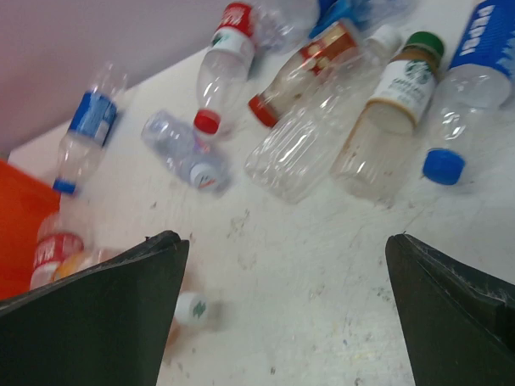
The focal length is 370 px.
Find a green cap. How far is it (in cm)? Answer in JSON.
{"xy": [423, 40], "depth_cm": 35.2}
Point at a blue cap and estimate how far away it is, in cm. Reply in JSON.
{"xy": [444, 165], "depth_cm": 28.9}
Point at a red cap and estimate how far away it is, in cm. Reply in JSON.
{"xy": [206, 122], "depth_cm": 46.3}
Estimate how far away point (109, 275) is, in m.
0.095
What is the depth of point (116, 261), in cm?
10.7
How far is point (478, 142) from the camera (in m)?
0.329
